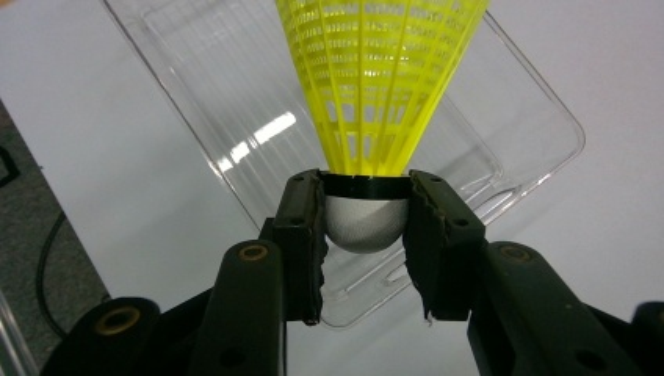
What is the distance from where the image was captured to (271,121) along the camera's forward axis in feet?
0.792

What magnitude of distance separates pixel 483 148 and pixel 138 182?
243 mm

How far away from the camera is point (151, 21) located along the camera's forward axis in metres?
0.251

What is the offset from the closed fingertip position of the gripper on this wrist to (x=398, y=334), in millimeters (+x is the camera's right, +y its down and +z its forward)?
(34, 88, 107)

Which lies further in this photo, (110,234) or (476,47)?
(476,47)

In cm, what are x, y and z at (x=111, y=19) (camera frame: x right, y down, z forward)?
(-16.3, -12.5, 25.0)

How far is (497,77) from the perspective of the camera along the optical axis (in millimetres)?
250

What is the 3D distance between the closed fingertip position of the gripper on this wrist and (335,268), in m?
0.122

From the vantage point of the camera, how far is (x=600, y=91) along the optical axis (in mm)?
251

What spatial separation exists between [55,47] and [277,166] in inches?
7.36

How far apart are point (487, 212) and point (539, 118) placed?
3.20 inches

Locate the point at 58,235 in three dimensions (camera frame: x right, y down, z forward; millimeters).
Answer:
(-722, 125, 890)

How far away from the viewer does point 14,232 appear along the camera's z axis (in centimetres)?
88.8

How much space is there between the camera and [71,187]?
0.762ft

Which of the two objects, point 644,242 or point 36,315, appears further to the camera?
point 36,315

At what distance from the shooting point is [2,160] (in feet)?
2.977

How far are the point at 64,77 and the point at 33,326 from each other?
94.9cm

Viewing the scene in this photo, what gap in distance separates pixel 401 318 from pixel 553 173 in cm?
14.8

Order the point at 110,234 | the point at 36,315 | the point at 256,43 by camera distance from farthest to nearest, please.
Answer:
1. the point at 36,315
2. the point at 256,43
3. the point at 110,234

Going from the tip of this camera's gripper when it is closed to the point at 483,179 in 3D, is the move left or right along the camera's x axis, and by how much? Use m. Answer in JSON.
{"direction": "right", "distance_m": 0.096}

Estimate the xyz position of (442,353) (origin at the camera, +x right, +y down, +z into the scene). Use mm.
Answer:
(72, 107, 220)

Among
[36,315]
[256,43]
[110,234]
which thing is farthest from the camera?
[36,315]

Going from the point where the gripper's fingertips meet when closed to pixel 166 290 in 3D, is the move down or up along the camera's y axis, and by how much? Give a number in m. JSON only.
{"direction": "down", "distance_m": 0.060}

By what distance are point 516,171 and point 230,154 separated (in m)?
0.201

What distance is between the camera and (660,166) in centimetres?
24.3

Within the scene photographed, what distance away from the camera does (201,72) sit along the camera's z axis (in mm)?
245
